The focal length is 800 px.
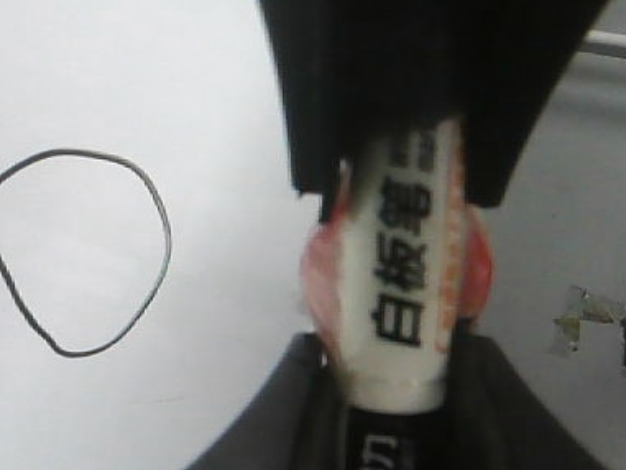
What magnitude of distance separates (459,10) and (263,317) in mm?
302

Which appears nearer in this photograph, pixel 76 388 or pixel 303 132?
pixel 303 132

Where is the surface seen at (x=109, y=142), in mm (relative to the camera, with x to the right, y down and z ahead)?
(-81, -38, 334)

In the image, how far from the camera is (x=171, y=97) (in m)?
0.352

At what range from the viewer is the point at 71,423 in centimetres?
32.6

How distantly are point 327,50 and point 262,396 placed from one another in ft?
0.145

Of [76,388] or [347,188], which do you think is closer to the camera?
[347,188]

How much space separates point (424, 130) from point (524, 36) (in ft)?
0.060

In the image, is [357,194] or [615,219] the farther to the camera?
[615,219]

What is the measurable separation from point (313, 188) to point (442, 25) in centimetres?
2.9

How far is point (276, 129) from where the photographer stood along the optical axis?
387 millimetres

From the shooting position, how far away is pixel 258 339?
1.253ft

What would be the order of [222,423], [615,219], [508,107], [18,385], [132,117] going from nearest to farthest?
1. [508,107]
2. [18,385]
3. [132,117]
4. [222,423]
5. [615,219]

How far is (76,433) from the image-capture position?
327 millimetres

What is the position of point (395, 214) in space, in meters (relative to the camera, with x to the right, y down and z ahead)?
(0.011, -0.003, 0.104)

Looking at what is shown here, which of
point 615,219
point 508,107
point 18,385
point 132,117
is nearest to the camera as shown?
point 508,107

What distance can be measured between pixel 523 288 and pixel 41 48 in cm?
88.9

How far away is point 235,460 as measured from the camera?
3.40 inches

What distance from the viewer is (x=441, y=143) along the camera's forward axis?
0.335ft

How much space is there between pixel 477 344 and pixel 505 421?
0.022 meters

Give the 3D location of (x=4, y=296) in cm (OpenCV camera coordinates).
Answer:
(-11.2, 2.2, 31.0)

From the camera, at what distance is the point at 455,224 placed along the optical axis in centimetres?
10.7

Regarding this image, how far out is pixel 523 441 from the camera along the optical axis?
0.089 m
